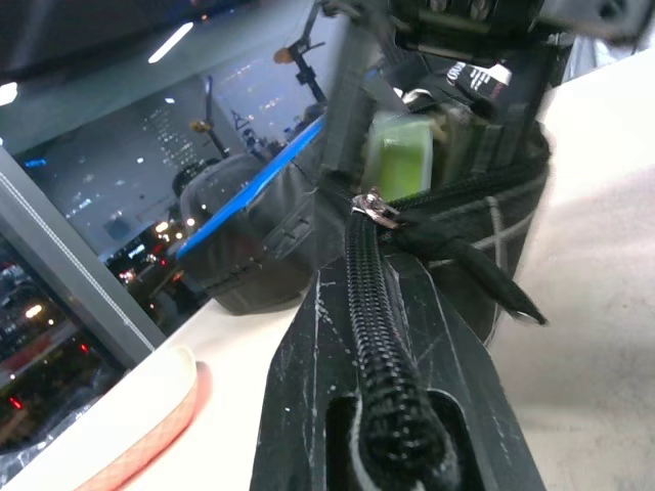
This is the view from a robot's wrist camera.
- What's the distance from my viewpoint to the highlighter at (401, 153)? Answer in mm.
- 121 mm
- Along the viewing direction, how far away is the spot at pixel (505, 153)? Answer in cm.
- 10.8 cm
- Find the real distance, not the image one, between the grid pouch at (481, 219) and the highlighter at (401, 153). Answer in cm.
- 3.2 cm
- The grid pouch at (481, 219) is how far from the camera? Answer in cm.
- 10.4 cm
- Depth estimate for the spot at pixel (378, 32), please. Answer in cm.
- 11.5 cm
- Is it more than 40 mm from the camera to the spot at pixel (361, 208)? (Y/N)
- Y
